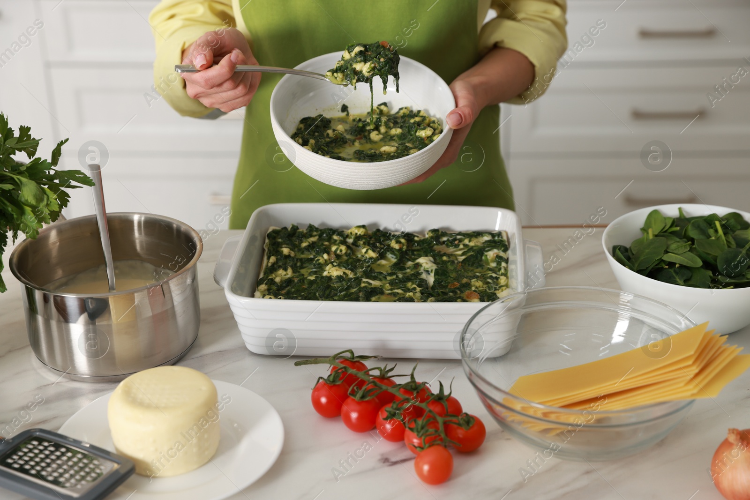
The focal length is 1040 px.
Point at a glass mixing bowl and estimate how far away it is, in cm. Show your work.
Position in the image: (568, 345)
Edges: (461, 336), (692, 401)
Size in pixels = sqrt((692 - 461)^2 + (401 - 336)^2) = 240 px
Actual size: about 23.9 cm
Depth = focal length * actual size / size in pixels = 1040 * 23.9 / 240 = 103.6 cm
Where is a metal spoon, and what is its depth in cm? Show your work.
Position in the image: (258, 69)
Edges: (175, 66), (341, 84)
Size in pixels = sqrt((341 - 175)^2 + (84 - 66)^2) = 167 px
Actual size: about 18.5 cm
Depth = focal length * actual size / size in pixels = 1040 * 18.5 / 167 = 115.2 cm
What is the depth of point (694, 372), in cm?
91.9
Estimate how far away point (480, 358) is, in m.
1.031
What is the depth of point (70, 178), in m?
1.009
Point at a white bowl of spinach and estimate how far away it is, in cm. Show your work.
Position in the image: (358, 101)
Edges: (272, 123), (452, 130)
Size in pixels = sqrt((452 - 272)^2 + (130 - 123)^2) = 180 px
Actual size: about 21.5 cm
Depth = focal length * actual size / size in pixels = 1040 * 21.5 / 180 = 124.2 cm
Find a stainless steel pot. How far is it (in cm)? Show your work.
Position in the image: (112, 314)
Edges: (26, 309), (197, 282)
Size in pixels = sqrt((197 - 26)^2 + (309 - 282)^2) = 173 px
Actual size: about 17.3 cm
Depth = focal length * actual size / size in pixels = 1040 * 17.3 / 173 = 104.0 cm
